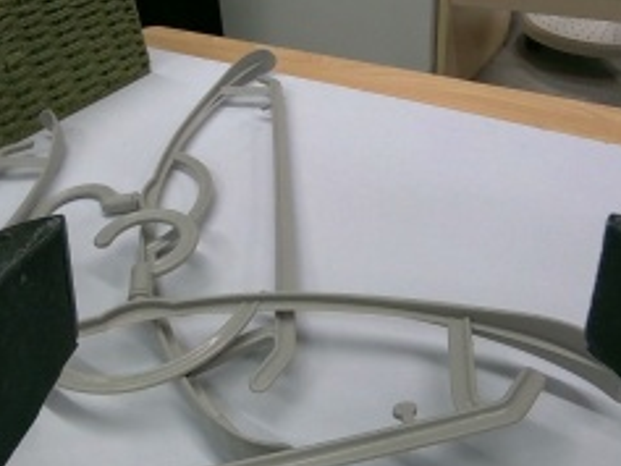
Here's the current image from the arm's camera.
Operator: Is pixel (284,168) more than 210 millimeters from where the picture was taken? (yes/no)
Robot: yes
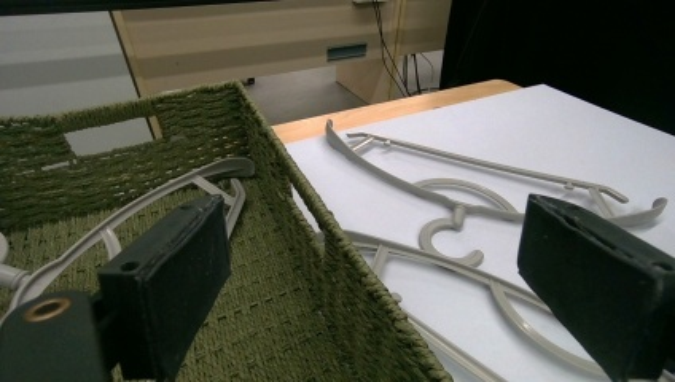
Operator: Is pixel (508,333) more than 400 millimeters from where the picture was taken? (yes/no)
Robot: no
